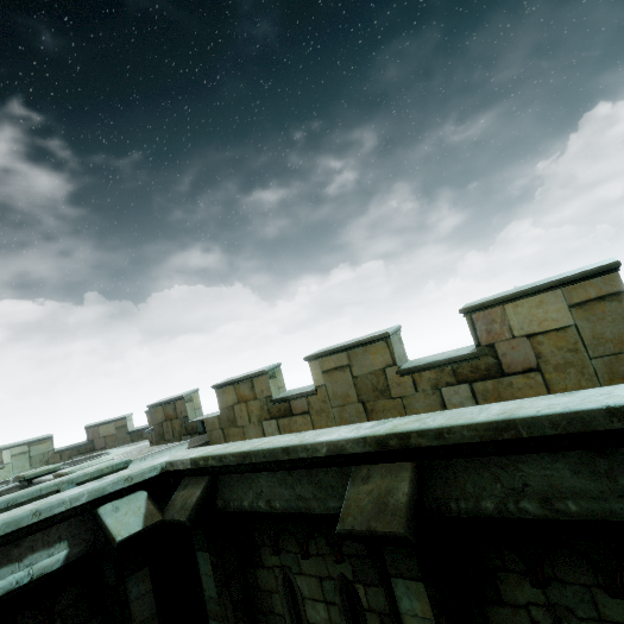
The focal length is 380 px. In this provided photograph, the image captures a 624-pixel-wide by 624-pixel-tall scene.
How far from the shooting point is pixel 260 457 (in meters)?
4.83

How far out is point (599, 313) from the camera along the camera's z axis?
233 inches

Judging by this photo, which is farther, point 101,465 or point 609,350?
point 101,465

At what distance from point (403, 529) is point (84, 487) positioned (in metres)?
4.72

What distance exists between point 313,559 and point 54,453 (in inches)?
755

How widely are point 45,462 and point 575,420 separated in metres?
22.4

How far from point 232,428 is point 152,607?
5689 millimetres

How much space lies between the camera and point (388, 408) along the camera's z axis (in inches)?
315

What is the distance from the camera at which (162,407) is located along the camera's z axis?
43.1 feet

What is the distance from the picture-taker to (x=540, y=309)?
6.36 m

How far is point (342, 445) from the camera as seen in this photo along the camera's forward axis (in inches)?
161

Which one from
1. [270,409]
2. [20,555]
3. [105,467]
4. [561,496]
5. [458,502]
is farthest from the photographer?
[270,409]

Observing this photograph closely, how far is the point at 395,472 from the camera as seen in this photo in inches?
146

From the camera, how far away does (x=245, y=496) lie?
17.2 ft

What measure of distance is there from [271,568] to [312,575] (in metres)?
0.75

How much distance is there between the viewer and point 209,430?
1158cm

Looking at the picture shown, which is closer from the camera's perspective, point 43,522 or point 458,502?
point 458,502

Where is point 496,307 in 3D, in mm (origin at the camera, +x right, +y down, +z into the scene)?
(3177, -60, 6746)

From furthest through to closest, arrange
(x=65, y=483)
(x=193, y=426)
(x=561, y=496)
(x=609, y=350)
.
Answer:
(x=193, y=426) → (x=65, y=483) → (x=609, y=350) → (x=561, y=496)

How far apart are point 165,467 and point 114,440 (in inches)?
633

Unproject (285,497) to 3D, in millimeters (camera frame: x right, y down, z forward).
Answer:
(-341, 2362, 4798)

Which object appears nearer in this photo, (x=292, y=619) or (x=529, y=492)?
(x=529, y=492)

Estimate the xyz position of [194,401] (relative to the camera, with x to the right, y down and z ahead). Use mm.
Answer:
(-3965, 3028, 12565)
